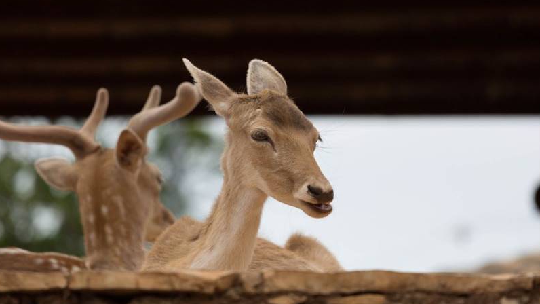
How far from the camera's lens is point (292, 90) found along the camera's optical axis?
21112mm

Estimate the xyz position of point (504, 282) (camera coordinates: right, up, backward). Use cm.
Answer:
(76, -42, -785)

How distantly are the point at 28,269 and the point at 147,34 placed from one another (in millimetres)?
7178

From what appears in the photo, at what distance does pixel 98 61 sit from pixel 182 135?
35347 millimetres

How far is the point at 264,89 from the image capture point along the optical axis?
1226 cm

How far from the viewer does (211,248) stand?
11693mm

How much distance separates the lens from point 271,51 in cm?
2052

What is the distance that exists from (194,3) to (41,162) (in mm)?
3145

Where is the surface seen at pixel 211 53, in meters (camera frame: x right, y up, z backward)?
(-0.49, 0.83, -20.53)

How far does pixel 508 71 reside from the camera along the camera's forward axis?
20.8 m

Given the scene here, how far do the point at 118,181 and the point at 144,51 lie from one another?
531 cm

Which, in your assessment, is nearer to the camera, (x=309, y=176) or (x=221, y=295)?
(x=221, y=295)

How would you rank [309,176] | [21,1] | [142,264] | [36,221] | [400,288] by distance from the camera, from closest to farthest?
[400,288] → [309,176] → [142,264] → [21,1] → [36,221]

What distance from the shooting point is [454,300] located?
7823 millimetres

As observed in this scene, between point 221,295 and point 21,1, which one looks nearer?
point 221,295

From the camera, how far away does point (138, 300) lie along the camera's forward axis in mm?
7864

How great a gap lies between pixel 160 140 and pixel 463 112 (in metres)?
34.2

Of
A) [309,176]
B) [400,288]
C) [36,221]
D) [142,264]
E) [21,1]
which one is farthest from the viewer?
[36,221]

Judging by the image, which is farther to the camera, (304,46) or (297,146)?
(304,46)

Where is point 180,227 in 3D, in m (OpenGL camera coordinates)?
(-0.50, -0.42, -13.43)

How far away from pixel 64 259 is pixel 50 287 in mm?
5771

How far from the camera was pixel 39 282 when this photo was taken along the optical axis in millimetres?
7843

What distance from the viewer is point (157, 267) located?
1261 cm
